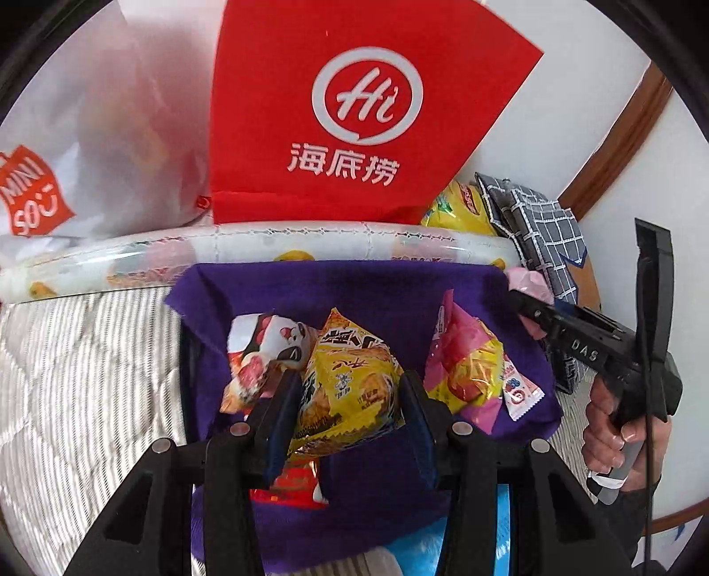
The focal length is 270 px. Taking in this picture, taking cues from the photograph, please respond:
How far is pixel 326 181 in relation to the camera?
220 millimetres

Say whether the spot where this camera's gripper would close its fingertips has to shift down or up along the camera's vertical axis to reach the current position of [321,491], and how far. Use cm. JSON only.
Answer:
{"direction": "down", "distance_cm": 9.0}

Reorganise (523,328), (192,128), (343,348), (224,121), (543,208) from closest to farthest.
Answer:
(343,348)
(224,121)
(192,128)
(523,328)
(543,208)

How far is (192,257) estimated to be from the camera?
0.563 feet

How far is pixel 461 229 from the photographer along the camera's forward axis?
315 mm

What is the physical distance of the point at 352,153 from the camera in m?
0.199

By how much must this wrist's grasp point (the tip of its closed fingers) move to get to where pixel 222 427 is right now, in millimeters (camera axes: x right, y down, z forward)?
(-78, 39, 12)

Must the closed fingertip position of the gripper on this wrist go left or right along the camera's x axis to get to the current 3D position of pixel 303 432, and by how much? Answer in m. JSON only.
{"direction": "left", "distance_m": 0.018}

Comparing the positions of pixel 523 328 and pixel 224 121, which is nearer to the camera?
pixel 224 121

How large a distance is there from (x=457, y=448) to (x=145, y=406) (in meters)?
0.198

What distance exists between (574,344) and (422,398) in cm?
12.6

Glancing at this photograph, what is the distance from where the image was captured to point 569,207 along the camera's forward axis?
0.452m

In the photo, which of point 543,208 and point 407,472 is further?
point 543,208

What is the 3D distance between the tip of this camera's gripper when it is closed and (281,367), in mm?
36

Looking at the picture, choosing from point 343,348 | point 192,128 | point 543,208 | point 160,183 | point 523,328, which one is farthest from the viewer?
point 543,208

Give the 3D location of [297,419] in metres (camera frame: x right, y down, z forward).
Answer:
(-0.021, 0.044, 0.098)

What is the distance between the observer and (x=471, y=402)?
18.0 cm

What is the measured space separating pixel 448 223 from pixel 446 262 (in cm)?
7.0

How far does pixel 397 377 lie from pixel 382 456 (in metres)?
0.106

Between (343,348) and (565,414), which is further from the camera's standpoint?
(565,414)

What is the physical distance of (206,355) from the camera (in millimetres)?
164

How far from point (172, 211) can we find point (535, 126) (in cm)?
52.4

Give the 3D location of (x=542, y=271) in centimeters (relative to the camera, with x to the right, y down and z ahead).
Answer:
(24.1, -4.5, 27.7)

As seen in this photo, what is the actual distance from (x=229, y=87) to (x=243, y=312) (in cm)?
16.9

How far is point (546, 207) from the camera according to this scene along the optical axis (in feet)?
1.258

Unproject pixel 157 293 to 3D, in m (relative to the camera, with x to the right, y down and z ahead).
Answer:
(-0.164, -0.011, 0.190)

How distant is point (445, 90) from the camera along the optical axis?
0.493ft
